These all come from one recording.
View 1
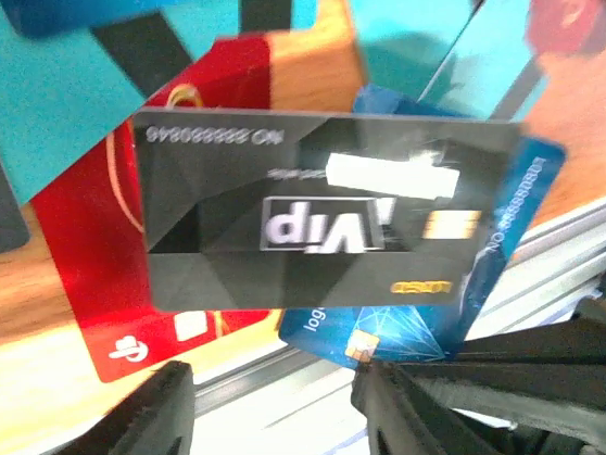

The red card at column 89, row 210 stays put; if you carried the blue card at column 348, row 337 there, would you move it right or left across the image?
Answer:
Left
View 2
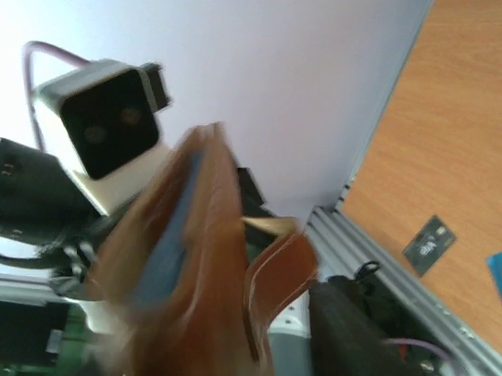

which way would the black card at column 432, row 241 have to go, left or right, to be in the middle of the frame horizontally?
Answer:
Left
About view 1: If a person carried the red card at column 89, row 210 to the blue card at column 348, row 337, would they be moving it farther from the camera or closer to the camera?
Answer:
Farther
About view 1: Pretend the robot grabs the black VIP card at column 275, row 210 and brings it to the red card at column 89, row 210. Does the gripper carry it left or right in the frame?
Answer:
Left
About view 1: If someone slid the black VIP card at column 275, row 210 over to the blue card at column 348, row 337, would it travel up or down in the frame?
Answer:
Down
